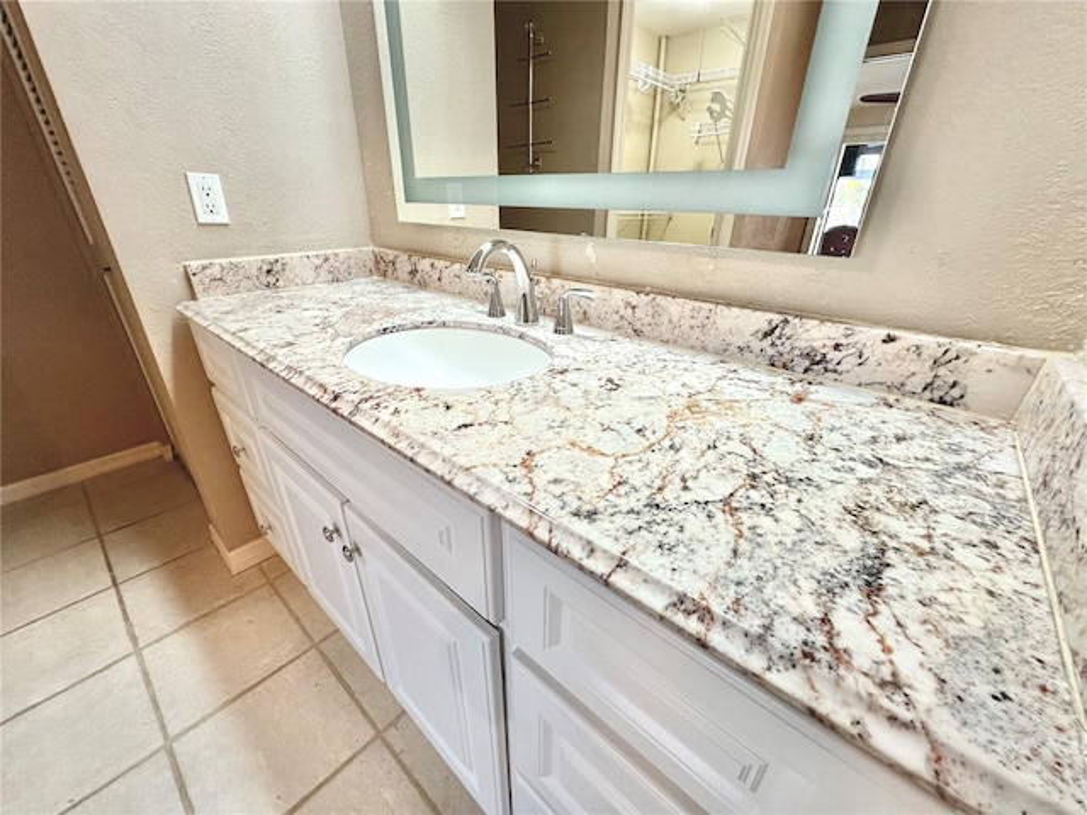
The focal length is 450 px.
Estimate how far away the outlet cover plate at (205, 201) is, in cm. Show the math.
Opposite edges: (202, 172), (213, 225)
Physical size: about 12.9 cm
Apparent size = sqrt((213 - 202)^2 + (225 - 172)^2) = 54 px
Depth = focal length * physical size / apparent size = 450 * 12.9 / 54 = 107.5 cm
